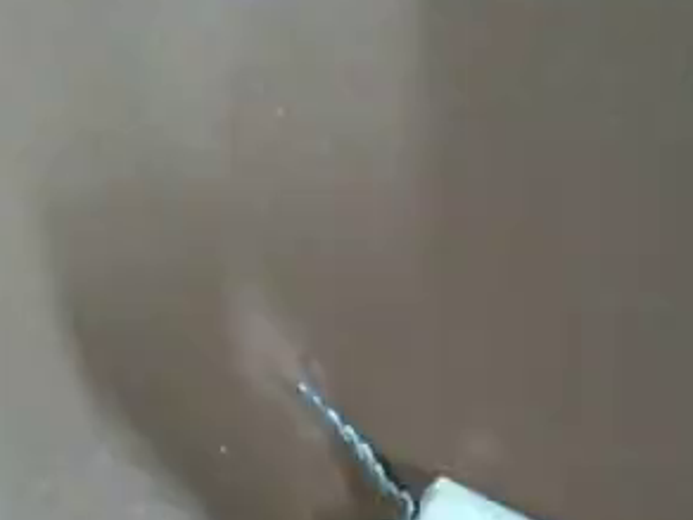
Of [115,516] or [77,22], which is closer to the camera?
[77,22]

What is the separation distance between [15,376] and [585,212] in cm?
8.9

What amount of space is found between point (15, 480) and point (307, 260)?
0.06 meters

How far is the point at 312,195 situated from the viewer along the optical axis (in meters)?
0.13

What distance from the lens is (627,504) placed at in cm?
14.0

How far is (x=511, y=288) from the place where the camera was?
0.13 metres

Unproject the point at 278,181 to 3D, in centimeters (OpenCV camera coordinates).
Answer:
(-0.9, -1.1, 13.3)

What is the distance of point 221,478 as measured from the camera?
14.7 centimetres

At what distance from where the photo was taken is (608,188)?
5.03 inches

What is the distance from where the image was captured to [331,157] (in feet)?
0.43

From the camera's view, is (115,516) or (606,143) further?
(115,516)

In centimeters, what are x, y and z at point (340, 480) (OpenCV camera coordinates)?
(-0.1, 3.5, 14.5)

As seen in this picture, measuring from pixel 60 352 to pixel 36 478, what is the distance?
0.02 meters

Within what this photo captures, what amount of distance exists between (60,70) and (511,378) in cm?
7.6

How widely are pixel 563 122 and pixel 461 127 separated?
1.4cm

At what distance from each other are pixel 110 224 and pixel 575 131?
0.220ft

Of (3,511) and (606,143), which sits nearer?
(606,143)

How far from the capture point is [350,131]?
0.13 metres

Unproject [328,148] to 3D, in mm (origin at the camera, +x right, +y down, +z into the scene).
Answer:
(-2, -15, 131)

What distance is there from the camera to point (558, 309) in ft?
0.44

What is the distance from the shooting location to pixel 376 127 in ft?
0.42
